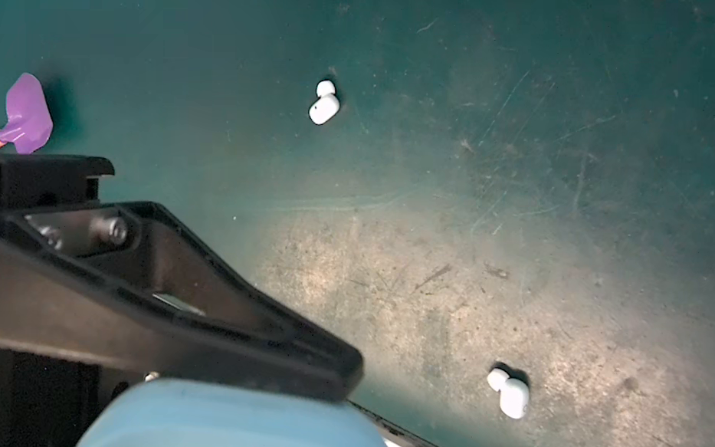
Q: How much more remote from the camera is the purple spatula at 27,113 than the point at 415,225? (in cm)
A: 8.4 centimetres.
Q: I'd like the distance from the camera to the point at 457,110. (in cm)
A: 34.6 centimetres.
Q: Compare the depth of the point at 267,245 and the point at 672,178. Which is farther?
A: The point at 267,245.
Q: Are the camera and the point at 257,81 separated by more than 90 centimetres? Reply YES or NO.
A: NO.
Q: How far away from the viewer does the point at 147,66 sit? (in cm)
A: 41.4 centimetres.
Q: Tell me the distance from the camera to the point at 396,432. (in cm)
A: 40.2 centimetres.
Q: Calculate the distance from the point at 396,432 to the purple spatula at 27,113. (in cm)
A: 43.1 centimetres.
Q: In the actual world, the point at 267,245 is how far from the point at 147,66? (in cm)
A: 18.1 centimetres.
